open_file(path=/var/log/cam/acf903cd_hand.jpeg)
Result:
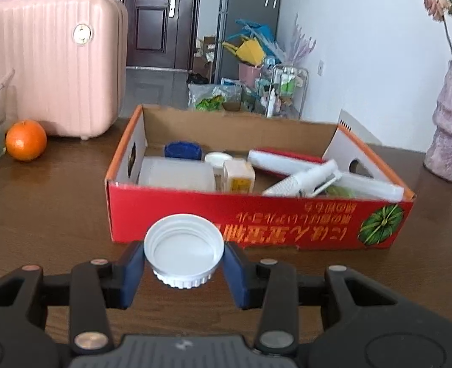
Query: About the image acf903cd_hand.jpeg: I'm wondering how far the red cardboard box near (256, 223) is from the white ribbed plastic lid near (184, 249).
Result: 17.2 centimeters
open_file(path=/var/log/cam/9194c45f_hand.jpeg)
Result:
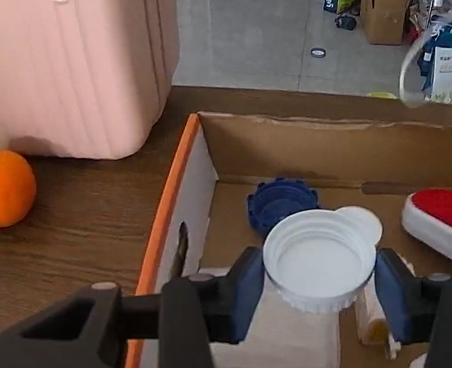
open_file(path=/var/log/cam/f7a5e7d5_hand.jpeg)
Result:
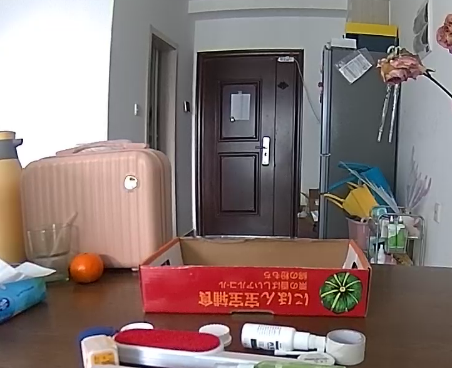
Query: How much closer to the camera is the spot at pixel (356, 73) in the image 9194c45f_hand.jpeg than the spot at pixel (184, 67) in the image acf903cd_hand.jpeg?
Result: 271.7 centimeters
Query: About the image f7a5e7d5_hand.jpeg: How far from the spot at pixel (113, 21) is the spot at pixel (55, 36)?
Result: 45.8 centimeters
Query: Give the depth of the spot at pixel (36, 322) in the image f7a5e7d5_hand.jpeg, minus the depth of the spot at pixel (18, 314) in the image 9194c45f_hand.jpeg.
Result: 35.2 centimeters
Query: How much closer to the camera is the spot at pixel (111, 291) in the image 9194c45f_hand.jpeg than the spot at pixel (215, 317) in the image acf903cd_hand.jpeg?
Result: 15.2 centimeters
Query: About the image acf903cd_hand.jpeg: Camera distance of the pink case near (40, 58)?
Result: 39.4 centimeters
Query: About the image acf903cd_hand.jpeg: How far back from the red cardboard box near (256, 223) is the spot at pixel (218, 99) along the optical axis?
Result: 237.4 centimeters
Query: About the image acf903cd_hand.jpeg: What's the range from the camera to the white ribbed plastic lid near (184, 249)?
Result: 14.0 centimeters
